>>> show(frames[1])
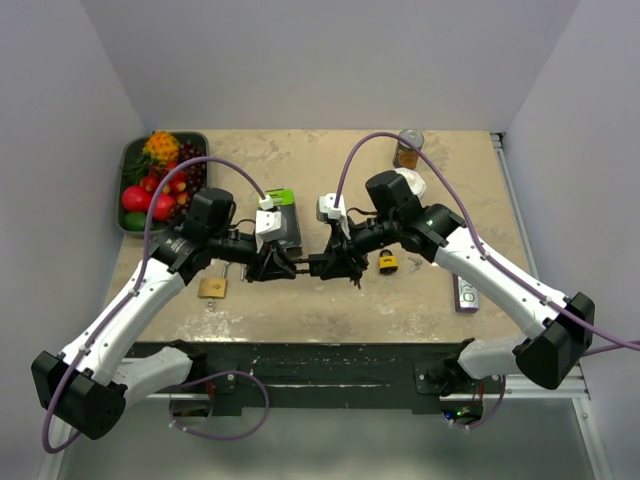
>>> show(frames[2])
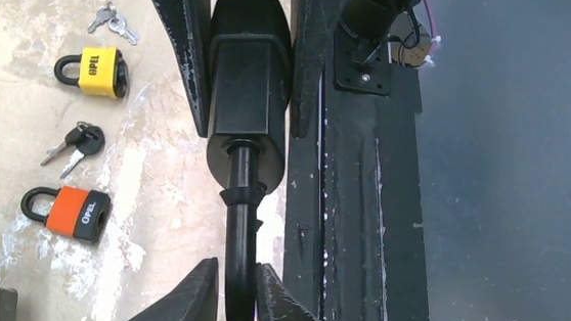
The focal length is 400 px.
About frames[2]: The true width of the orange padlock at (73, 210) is 4.3 cm.
